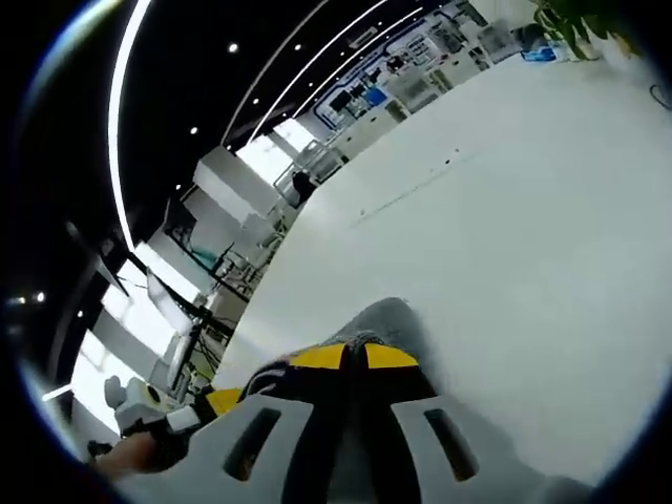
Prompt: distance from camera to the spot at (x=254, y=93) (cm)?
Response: 366 cm.

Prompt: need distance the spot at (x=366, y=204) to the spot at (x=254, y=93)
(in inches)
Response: 196 in.

